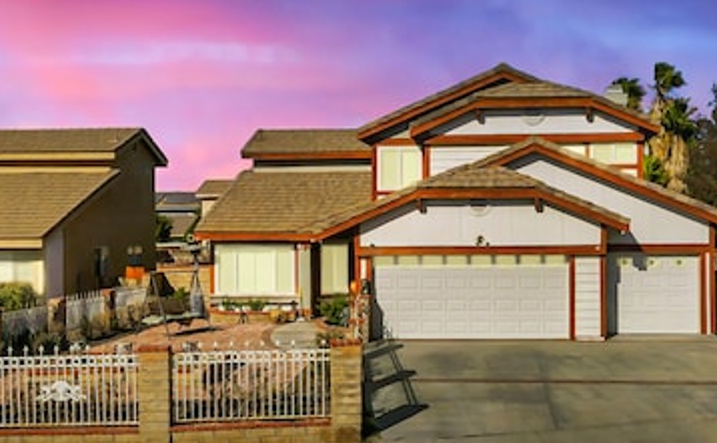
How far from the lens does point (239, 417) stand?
12.3 m

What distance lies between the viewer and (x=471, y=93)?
1074 inches

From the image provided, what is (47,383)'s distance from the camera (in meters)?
12.4

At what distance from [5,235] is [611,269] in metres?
19.1

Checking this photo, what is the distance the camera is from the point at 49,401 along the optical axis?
1232 cm

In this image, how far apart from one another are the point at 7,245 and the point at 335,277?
1088 centimetres

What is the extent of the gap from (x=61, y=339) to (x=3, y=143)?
14.3 m

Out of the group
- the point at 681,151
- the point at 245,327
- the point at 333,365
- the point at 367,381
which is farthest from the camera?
the point at 681,151

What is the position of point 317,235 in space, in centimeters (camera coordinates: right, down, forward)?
(-113, 37, 2206)

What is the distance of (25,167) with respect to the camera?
101ft

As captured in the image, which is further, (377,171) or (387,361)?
(377,171)

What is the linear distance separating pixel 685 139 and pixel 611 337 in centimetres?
2928

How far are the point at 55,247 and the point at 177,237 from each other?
143 ft

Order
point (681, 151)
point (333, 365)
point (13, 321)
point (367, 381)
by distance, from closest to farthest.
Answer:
1. point (333, 365)
2. point (367, 381)
3. point (13, 321)
4. point (681, 151)

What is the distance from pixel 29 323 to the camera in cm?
2026

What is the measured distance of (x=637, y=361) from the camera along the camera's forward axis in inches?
724

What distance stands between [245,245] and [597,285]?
11986 mm

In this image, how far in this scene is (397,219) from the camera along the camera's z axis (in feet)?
71.1

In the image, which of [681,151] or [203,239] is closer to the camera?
[203,239]

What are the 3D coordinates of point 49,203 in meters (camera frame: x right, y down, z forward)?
(-10.96, -0.65, 28.22)

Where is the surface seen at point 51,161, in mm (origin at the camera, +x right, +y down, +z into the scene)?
(-11880, -2336, 30679)

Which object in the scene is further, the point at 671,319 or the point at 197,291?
the point at 197,291

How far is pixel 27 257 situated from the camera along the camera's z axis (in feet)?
88.3
